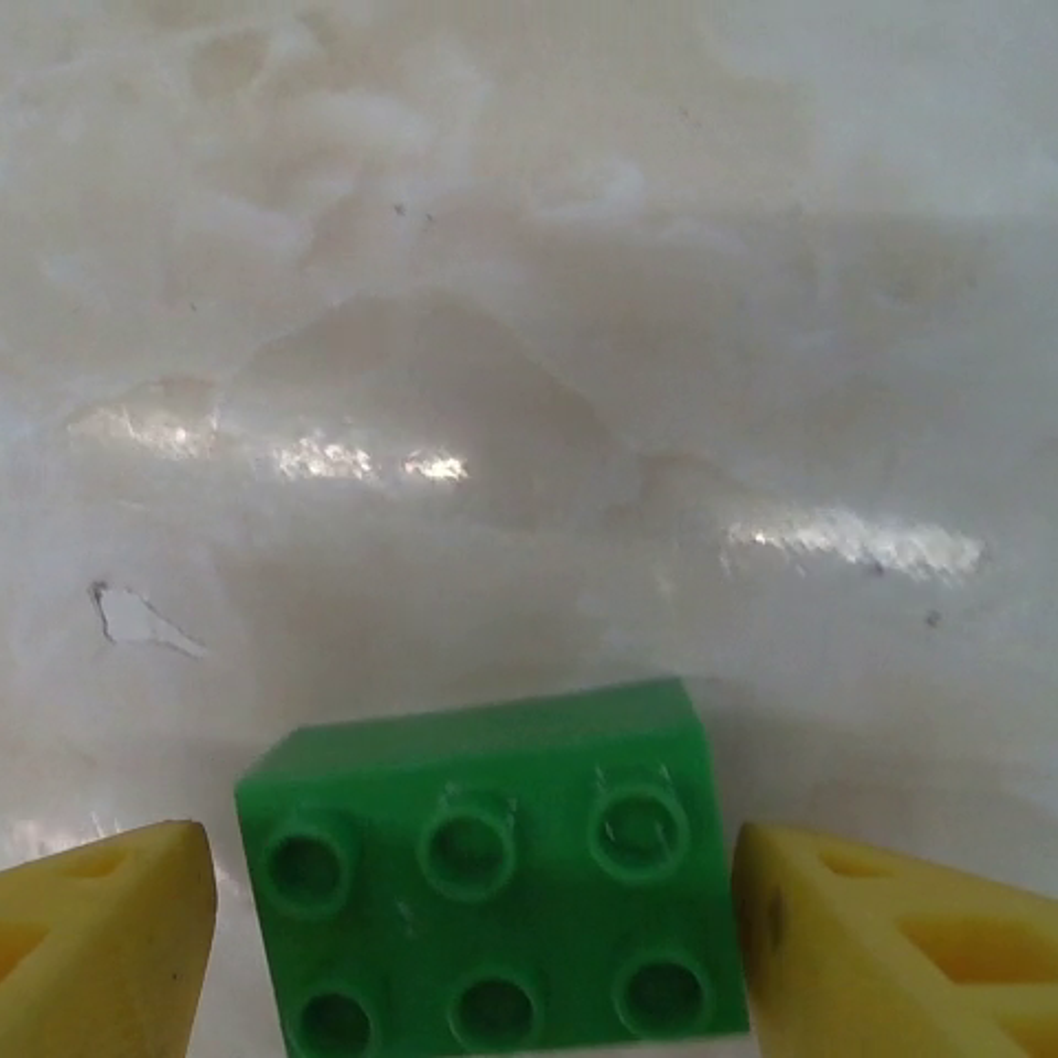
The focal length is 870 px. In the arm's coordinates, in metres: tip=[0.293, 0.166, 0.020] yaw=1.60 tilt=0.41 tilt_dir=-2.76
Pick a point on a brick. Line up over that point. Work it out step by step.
Brick: pixel (490, 904)
Going straight down, the gripper lands at: (473, 866)
Error right in the picture ≈ 0.003 m
Error up in the picture ≈ 0.000 m
Picture right, in the arm's axes = (cos(yaw), sin(yaw)) = (cos(1.60), sin(1.60)) = (-0.029, 1.000)
Picture up, in the arm's axes = (-sin(yaw), cos(yaw)) = (-1.000, -0.029)
Move = error right · picture right + error up · picture up = 0.003 · (-0.029, 1.000) + 0.000 · (-1.000, -0.029) = (0.000, 0.003) m
Target = tip + move = (0.293, 0.166) + (0.000, 0.003) = (0.293, 0.169) m
Distance to move = √(0.000² + 0.003²) = 0.003 m
Already lined up (within 0.02 m)? 0.003 < 0.02, so yes
